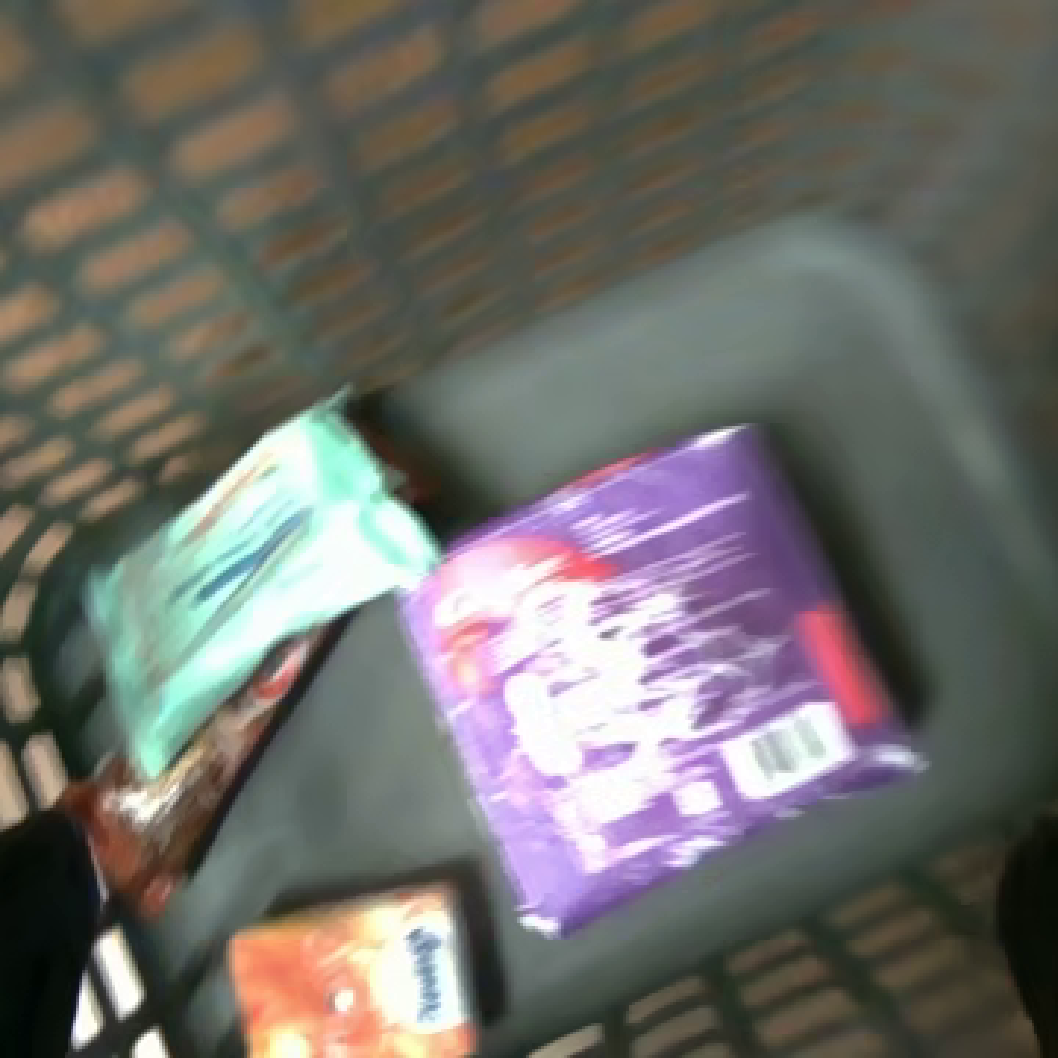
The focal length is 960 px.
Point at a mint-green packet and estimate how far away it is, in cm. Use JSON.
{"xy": [251, 574], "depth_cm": 30.1}
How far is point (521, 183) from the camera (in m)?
0.270
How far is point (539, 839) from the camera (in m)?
0.284
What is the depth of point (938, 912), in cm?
28.0
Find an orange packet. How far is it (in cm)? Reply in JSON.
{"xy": [354, 971], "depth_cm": 30.7}
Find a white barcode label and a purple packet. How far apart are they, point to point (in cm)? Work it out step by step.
White barcode label: pixel (786, 759), depth ≈ 28.2 cm
Purple packet: pixel (650, 662), depth ≈ 28.8 cm
Difference across the image ≈ 4.8 cm
Depth difference = 28.8 - 28.2 = 0.6 cm
Distance = sqrt(difference across the image^2 + depth difference^2) = sqrt(4.8^2 + 0.6^2) = 4.8 cm
